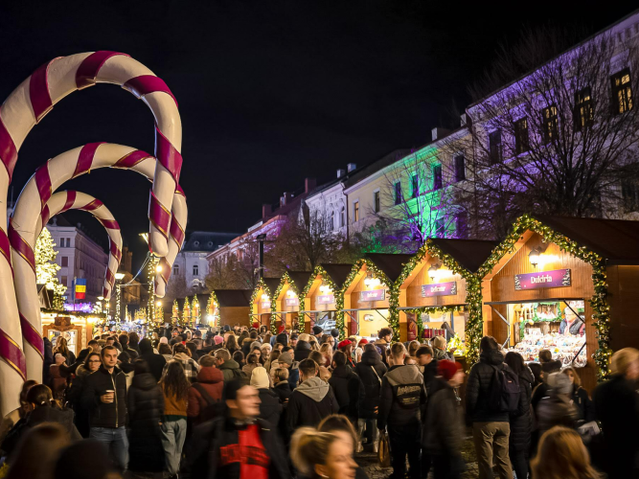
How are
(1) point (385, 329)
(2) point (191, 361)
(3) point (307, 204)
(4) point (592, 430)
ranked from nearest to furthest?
(4) point (592, 430) < (2) point (191, 361) < (1) point (385, 329) < (3) point (307, 204)

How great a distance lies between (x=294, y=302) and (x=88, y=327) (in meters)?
9.40

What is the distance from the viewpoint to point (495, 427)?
24.4 feet

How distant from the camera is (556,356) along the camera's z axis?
14255 mm

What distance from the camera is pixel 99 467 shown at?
2.80m

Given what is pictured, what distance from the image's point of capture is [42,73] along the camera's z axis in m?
8.29

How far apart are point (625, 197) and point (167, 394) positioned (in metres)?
20.7

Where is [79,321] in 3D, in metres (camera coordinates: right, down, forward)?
(-10.12, 3.45, 25.63)

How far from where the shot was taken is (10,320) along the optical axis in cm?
784

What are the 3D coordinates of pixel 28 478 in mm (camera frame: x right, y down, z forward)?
(-1389, 1140, 2901)

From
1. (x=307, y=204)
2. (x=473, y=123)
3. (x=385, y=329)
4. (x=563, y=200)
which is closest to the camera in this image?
(x=385, y=329)

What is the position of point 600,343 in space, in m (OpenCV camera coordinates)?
(5.58, 2.07, 12.26)

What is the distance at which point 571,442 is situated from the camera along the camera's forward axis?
11.6 feet

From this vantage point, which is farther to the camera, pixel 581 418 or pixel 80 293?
pixel 80 293

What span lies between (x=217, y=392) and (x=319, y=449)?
4575 millimetres

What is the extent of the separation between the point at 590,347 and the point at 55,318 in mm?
16496

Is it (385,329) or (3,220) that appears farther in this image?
(385,329)

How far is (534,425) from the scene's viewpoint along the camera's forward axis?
7.80 m

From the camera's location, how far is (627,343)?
39.6ft

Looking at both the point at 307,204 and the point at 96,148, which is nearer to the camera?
the point at 96,148

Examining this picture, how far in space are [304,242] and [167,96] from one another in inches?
1284

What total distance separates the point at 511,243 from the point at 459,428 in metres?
9.17

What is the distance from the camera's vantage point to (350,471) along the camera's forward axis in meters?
3.54
